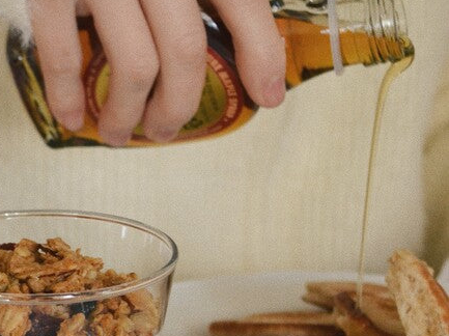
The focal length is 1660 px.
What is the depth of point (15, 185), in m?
0.826
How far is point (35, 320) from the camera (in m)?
0.483
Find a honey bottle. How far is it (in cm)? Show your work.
Position in the image: (223, 90)
Edges: (27, 108), (404, 17)
Size in pixels = sqrt((404 - 27)^2 + (108 - 17)^2) = 388 px
True size ≈ 14.5 cm
Depth = focal length * true size / size in pixels = 1660 * 14.5 / 388 = 62.0 cm
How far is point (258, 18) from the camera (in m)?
0.589
